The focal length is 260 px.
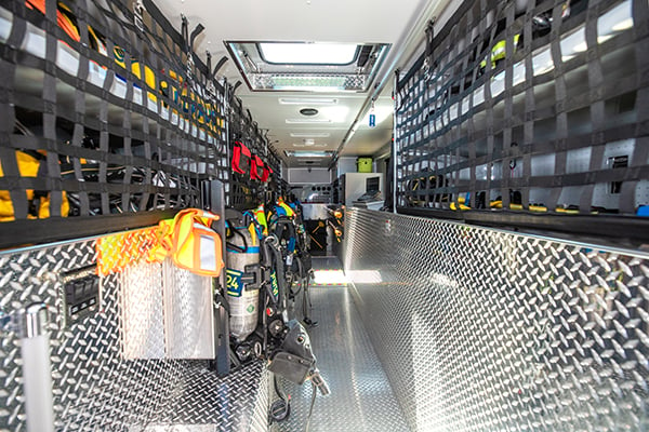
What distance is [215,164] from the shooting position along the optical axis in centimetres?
218

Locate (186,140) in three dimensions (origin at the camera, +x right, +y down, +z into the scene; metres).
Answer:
(-0.89, -0.48, 1.66)

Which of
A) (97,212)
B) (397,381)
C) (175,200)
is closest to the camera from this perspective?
(97,212)

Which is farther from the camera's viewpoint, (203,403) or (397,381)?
(397,381)

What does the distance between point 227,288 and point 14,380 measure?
1243 millimetres

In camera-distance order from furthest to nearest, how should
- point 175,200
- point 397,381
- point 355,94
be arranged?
point 355,94 > point 397,381 > point 175,200

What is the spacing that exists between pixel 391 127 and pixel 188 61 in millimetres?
3794

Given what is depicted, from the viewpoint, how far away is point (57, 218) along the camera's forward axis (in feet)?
2.66

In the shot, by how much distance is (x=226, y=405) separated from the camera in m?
1.48

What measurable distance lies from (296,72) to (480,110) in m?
2.19

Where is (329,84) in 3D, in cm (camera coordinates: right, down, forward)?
(6, -154, 301)

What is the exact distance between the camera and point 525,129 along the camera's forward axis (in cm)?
93

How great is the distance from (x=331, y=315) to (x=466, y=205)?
2482mm

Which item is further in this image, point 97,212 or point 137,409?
point 137,409

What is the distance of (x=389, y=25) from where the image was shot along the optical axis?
1897mm

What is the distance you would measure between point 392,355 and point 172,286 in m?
1.71

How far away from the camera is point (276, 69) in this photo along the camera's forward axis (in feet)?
9.09

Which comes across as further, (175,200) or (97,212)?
(175,200)

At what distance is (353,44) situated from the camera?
7.37 feet

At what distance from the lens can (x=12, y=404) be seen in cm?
72

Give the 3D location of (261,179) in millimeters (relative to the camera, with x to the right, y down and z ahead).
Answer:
(-999, -572, 4070)

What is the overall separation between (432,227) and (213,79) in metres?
2.21

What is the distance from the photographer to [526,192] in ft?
3.14
